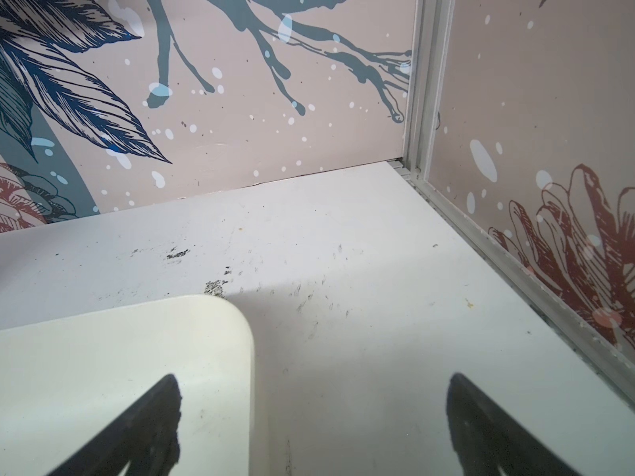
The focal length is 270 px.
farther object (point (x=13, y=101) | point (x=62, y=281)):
point (x=13, y=101)
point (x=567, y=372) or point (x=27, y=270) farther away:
point (x=27, y=270)
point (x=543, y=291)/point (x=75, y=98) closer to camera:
point (x=543, y=291)
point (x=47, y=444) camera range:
7 inches
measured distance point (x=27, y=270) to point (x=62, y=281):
3 inches
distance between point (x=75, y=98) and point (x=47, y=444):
16 inches
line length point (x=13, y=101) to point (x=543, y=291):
28 inches
